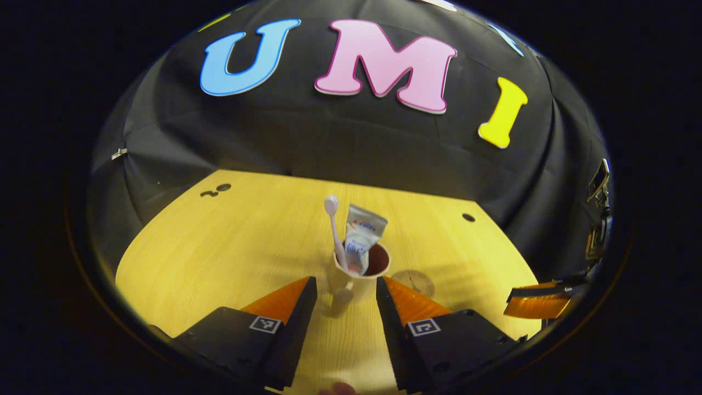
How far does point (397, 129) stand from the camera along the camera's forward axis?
0.424 metres

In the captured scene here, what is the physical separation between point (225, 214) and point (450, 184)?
0.703m

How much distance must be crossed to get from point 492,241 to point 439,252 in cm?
24.5

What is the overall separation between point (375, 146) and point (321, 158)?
166mm

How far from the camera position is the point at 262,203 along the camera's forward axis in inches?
17.23

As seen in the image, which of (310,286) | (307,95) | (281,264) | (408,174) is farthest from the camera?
(408,174)

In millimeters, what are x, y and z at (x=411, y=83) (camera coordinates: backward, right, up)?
(-327, 156, 341)

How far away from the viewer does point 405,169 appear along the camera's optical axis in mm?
512

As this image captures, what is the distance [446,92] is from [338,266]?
52.2cm

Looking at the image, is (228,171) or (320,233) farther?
(228,171)

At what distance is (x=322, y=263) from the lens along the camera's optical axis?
300mm

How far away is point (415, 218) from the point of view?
1.563 ft

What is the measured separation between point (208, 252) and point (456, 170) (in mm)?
728

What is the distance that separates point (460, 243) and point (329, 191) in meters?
0.427

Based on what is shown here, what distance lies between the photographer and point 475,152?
44.8 cm

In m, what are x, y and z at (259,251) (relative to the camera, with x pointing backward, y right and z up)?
(-0.294, -0.173, -0.107)

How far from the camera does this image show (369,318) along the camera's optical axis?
0.208 metres

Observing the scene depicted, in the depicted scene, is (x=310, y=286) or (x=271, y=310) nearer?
(x=271, y=310)

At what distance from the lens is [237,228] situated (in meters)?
0.334

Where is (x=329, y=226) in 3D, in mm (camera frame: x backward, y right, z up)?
(-401, -47, -63)

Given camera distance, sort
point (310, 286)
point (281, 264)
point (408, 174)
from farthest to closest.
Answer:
point (408, 174) → point (281, 264) → point (310, 286)

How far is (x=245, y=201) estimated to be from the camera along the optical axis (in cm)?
43.2
